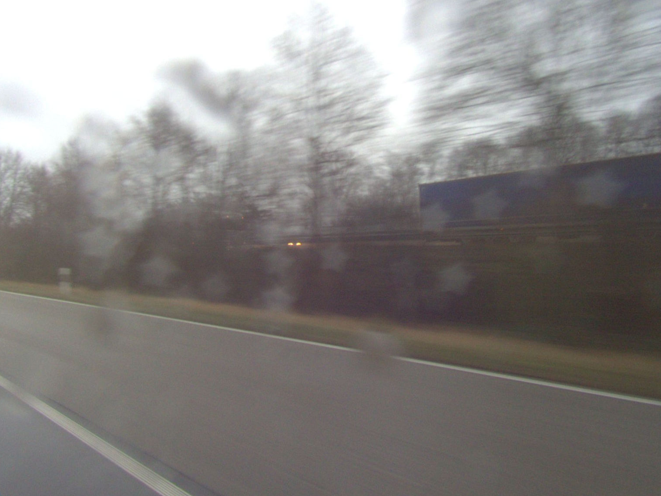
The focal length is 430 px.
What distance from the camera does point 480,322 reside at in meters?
10.4

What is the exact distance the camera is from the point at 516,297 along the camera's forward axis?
10.2 metres

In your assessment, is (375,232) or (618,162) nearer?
(618,162)

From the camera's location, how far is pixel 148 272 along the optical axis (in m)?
17.8

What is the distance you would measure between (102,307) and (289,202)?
22.3ft

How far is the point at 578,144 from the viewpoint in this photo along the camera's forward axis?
940 cm

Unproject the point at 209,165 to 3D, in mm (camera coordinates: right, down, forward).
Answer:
(-6271, -4153, 22151)

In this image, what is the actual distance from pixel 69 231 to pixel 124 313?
18773mm

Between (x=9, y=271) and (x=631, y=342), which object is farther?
(x=9, y=271)

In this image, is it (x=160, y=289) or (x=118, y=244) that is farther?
(x=118, y=244)

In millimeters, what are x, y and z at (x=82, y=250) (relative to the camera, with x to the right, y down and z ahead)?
(-13864, 149, 23493)

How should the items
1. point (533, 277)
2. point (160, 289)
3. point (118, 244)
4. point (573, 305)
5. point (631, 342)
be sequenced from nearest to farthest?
point (631, 342)
point (573, 305)
point (533, 277)
point (160, 289)
point (118, 244)

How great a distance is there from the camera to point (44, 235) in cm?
2880

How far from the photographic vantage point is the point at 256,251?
49.1 feet

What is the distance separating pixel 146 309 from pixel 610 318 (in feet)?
35.3

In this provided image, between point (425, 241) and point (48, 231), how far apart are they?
24894 mm

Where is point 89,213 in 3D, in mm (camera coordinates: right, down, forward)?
(-13277, -1838, 23112)

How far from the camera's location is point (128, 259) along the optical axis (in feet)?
67.3

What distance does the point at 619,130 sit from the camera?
37.8 feet

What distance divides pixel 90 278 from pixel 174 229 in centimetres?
685

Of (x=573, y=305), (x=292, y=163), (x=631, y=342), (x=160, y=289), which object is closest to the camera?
(x=631, y=342)

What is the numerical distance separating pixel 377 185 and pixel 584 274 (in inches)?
382

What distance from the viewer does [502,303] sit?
10.9 m
